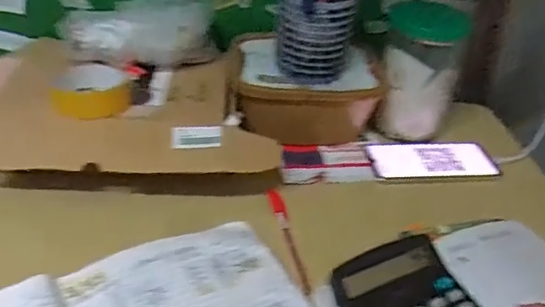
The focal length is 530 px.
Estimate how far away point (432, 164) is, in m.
0.655
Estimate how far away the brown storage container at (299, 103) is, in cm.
68.7
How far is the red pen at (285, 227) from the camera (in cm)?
52.6
